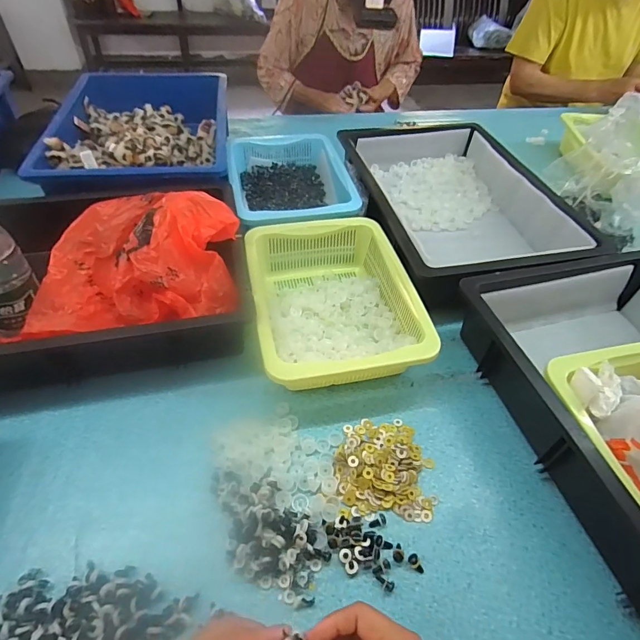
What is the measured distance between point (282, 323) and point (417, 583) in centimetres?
33.1

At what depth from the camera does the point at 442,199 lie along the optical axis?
0.818 m

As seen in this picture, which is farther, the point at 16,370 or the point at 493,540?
the point at 16,370

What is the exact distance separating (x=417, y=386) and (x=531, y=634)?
26.3cm

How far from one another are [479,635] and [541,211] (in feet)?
2.055

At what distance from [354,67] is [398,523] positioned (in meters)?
1.329

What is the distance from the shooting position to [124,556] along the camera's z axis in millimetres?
383

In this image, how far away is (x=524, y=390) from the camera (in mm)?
465

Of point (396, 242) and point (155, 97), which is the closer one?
point (396, 242)

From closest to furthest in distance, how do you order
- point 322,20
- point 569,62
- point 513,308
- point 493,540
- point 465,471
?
1. point 493,540
2. point 465,471
3. point 513,308
4. point 322,20
5. point 569,62

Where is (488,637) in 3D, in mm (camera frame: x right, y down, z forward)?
(145, 274, 358)

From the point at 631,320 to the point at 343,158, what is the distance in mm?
548

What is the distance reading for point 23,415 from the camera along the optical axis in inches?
18.76

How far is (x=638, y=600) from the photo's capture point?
0.368 meters

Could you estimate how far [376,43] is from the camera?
4.255ft

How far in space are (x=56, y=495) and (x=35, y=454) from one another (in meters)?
0.057

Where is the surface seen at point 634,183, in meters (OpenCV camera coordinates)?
(0.549, -0.239, 0.724)

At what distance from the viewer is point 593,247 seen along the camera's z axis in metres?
0.619

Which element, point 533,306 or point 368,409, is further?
point 533,306

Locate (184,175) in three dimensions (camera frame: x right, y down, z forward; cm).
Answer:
(-23.2, -24.7, 70.9)

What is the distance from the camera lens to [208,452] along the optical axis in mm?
454

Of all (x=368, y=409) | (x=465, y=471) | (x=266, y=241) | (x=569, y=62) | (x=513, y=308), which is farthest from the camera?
(x=569, y=62)

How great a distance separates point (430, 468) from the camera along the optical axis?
1.504ft
